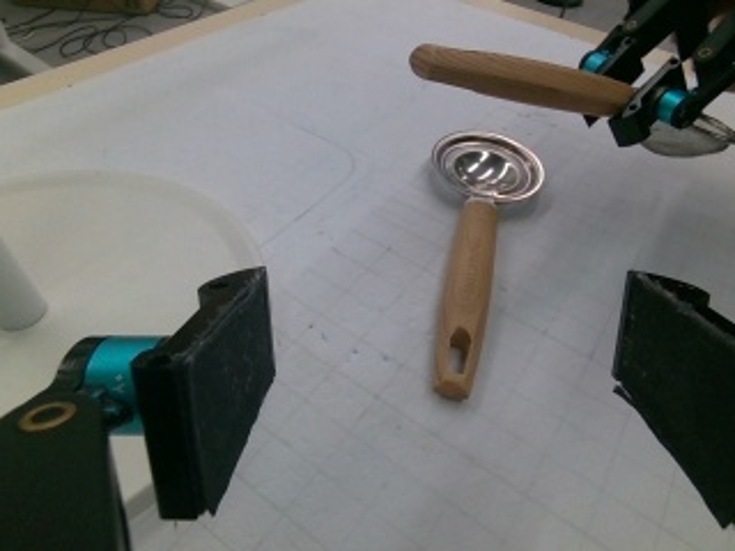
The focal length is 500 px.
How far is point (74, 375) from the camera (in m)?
0.073
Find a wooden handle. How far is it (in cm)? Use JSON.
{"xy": [536, 83], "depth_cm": 20.6}
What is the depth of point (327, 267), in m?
0.264
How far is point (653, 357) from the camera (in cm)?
8.8
